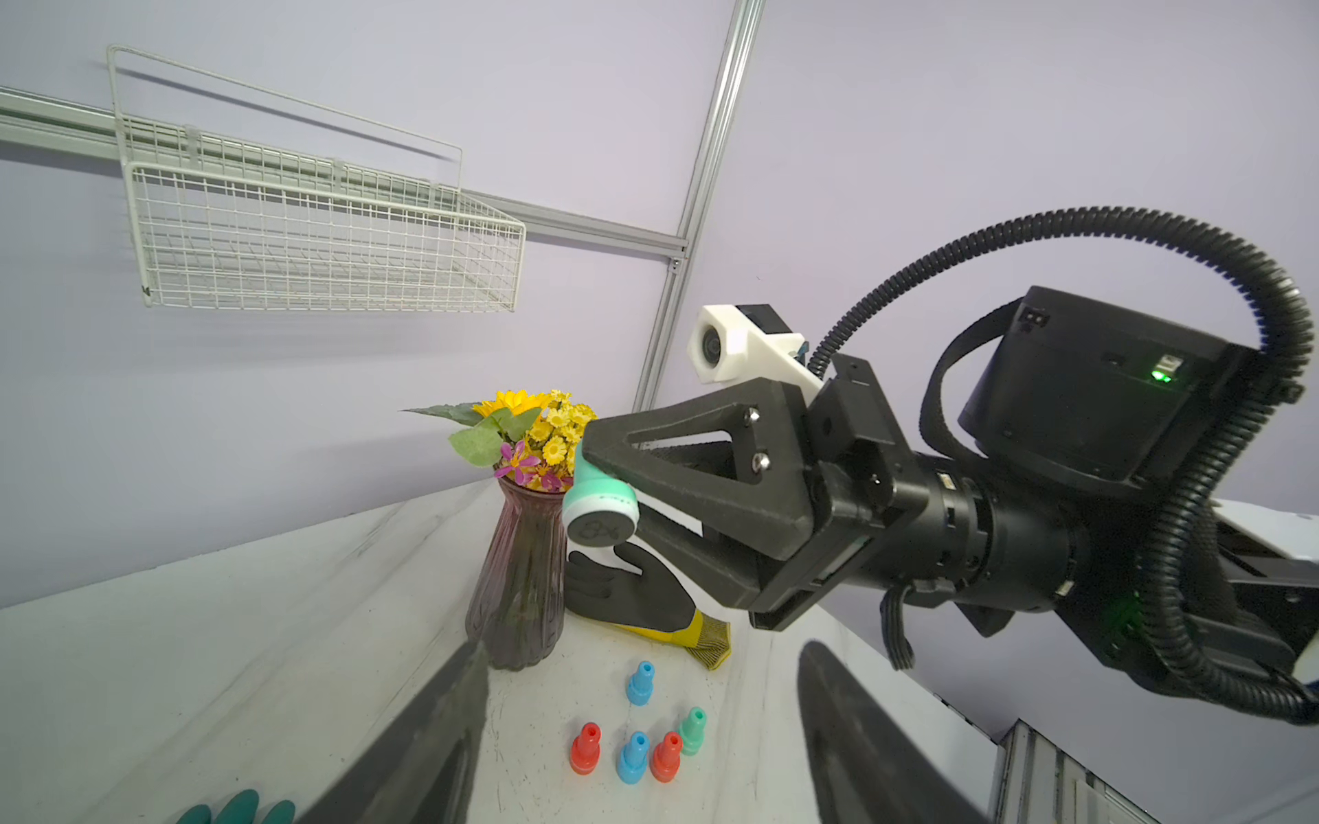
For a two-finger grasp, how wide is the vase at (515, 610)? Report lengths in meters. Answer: About 0.081 m
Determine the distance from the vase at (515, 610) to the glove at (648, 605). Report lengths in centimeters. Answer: About 19.1 cm
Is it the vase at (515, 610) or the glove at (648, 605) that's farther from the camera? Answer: The glove
